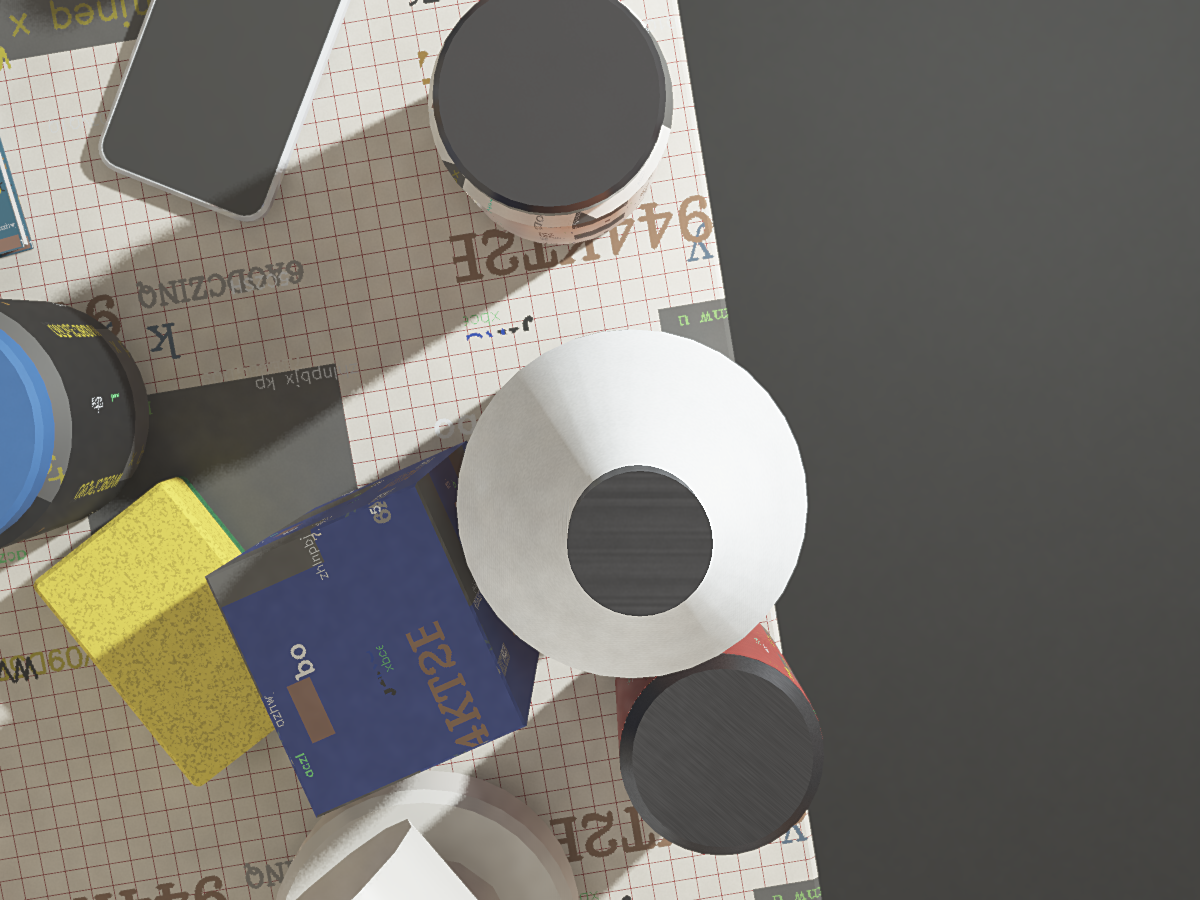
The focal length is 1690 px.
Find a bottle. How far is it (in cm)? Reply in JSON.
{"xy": [631, 503], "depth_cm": 34.7}
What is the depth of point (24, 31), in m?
0.646
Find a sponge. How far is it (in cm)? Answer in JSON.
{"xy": [163, 626], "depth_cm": 63.1}
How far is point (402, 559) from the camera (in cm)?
47.2
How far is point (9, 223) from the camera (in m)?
0.640
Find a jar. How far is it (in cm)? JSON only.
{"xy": [552, 114], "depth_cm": 51.9}
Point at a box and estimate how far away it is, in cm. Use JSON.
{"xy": [375, 636], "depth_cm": 47.4}
